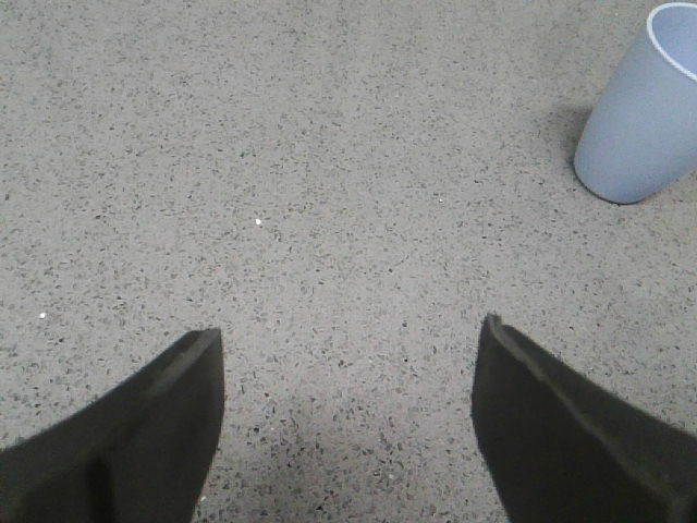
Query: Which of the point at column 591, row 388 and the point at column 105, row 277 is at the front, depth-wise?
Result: The point at column 591, row 388.
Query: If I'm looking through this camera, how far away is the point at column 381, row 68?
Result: 0.395 m.
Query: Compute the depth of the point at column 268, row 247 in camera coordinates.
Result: 0.295 m.
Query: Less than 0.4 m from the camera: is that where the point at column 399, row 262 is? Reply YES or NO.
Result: YES.
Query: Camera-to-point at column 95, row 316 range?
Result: 0.259 m.
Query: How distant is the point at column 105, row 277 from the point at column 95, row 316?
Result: 0.021 m.
